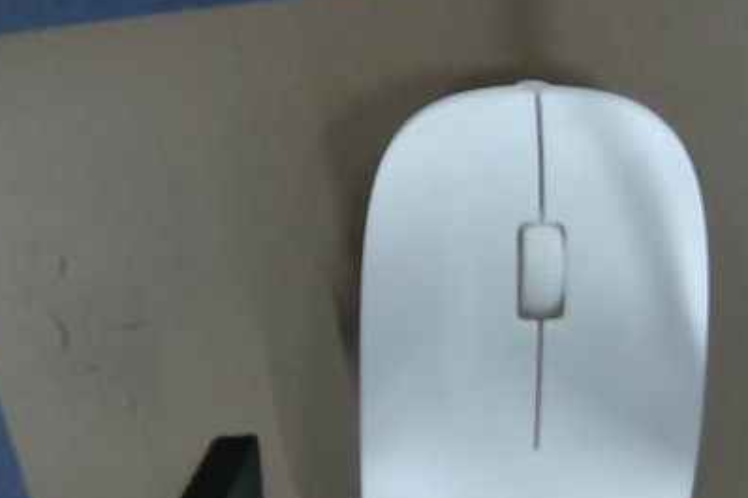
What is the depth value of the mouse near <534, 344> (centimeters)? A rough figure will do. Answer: 15 centimetres
